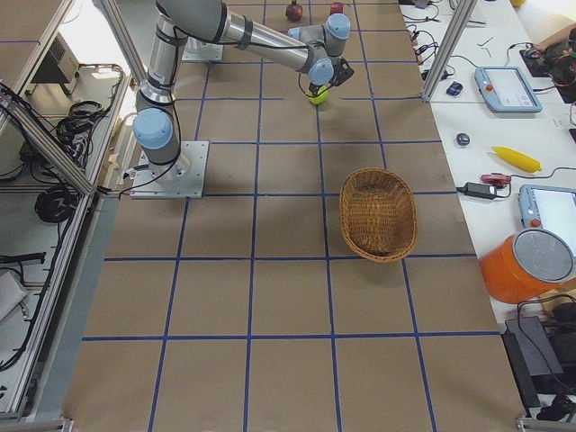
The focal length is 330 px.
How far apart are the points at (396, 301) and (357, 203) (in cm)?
33.9
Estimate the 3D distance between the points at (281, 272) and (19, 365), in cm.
138.3
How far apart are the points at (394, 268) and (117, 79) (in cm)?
240.8
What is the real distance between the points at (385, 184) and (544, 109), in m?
0.929
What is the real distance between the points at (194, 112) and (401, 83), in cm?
90.6
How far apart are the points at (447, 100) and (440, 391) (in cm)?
121.1
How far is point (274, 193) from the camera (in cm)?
118.3
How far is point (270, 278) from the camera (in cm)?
103.0
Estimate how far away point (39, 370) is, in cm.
162.4
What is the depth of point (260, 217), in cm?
113.7
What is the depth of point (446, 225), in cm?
111.6
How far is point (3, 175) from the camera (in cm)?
203.1
